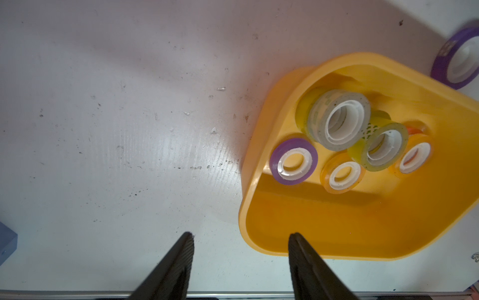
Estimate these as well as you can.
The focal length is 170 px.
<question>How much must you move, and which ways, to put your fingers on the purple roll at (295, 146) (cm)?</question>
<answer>Right by 6 cm, then up by 1 cm, then forward by 10 cm.</answer>
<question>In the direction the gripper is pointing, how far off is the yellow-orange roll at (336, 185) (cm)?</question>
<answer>11 cm.</answer>
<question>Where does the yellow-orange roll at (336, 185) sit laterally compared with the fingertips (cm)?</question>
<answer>Right by 12 cm.</answer>
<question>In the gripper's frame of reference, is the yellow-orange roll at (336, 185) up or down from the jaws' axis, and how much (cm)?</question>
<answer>Down by 5 cm.</answer>
